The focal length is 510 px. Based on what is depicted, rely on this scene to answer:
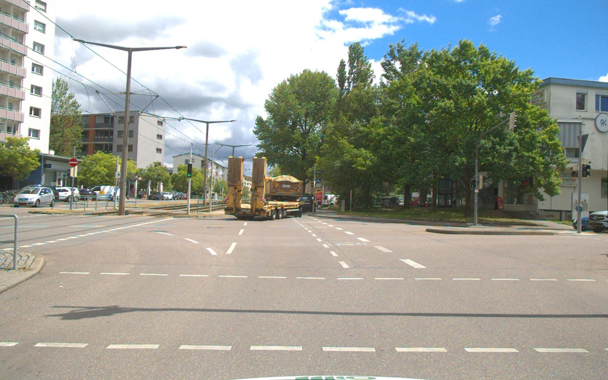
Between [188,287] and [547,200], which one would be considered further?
[547,200]

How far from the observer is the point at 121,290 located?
7632mm

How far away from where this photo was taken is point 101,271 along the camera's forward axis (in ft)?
30.9

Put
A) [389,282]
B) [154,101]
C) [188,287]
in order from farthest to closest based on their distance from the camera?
[154,101] > [389,282] > [188,287]

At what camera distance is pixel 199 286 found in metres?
8.07

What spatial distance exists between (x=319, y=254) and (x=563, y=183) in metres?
35.0

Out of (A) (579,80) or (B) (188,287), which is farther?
(A) (579,80)

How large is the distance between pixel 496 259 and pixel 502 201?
3426 centimetres

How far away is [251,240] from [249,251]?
3.36m

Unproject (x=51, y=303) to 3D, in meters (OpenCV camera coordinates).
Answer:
(-3.39, 1.47, 6.73)

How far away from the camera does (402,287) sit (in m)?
8.24

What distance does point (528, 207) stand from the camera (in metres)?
42.3

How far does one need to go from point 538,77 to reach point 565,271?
28.8 metres

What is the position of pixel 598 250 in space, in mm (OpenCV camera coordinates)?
(7881, 1646, 13890)

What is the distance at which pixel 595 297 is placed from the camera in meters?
7.55

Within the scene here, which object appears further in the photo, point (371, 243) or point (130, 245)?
point (371, 243)

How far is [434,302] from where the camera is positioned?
23.7 feet

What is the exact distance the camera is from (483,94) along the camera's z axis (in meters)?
35.1

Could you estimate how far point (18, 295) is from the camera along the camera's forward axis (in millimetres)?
7012

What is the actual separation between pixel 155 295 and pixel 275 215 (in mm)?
24484

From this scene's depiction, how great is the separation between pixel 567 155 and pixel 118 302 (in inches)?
1585

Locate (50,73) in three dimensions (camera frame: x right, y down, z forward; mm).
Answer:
(-35590, -14829, 70503)

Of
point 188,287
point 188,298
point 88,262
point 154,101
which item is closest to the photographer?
point 188,298
